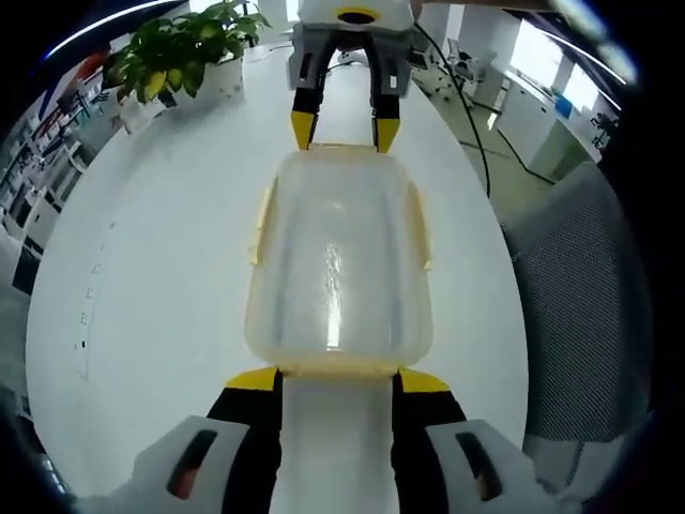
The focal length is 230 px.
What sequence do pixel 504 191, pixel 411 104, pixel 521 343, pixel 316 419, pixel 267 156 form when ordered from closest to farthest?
pixel 316 419, pixel 521 343, pixel 267 156, pixel 411 104, pixel 504 191

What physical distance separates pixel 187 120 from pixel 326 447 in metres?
0.668

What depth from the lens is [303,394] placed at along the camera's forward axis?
164 mm

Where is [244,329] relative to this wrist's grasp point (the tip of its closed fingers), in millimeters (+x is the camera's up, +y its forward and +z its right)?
(-7, 59, -81)

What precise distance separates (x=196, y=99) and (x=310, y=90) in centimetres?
45.3

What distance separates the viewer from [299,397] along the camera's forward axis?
0.534 ft

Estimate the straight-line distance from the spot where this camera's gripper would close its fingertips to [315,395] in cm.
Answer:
7.2

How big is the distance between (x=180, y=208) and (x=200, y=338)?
7.31 inches

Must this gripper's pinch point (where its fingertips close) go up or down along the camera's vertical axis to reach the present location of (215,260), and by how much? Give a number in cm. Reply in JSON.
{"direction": "up", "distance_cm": 5.5}

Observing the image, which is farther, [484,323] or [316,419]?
[484,323]

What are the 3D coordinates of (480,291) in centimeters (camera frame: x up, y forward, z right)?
(-2.9, 20.7, 15.0)

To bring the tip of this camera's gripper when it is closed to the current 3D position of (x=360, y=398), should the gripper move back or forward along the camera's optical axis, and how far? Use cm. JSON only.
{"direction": "forward", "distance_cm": 3.9}

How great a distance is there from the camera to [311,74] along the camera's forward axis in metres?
0.133

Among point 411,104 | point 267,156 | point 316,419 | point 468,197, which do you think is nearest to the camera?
point 316,419

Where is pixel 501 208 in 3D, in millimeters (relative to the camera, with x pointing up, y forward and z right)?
(443, 1404, 1275)

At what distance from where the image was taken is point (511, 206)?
1.428 m

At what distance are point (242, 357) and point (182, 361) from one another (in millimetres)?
70

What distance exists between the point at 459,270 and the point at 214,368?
26.2cm

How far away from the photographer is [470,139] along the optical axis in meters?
1.759

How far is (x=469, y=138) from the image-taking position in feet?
5.785

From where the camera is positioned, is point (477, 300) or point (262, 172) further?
point (262, 172)

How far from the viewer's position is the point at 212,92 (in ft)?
1.153

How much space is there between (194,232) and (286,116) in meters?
0.273

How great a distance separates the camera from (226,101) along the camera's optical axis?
0.395 meters

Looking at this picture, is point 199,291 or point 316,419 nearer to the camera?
point 316,419

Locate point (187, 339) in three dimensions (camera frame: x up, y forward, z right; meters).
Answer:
(-0.074, 0.178, -0.149)

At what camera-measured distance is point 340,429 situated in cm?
15.1
